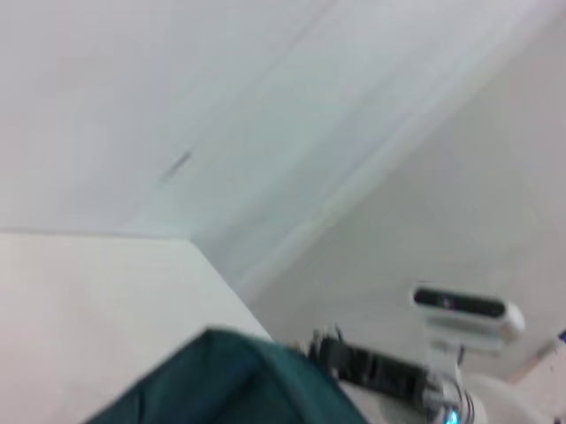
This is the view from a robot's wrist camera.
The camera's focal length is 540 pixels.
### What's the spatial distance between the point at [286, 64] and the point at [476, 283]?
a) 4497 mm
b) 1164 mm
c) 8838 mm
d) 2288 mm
b

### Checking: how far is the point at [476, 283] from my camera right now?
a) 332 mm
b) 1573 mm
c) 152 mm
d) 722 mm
b

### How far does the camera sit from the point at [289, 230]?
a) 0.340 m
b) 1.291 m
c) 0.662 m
b

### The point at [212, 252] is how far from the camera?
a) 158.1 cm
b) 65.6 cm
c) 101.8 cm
c

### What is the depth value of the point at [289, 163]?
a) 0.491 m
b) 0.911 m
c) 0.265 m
b

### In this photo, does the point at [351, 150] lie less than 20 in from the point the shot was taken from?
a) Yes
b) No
b

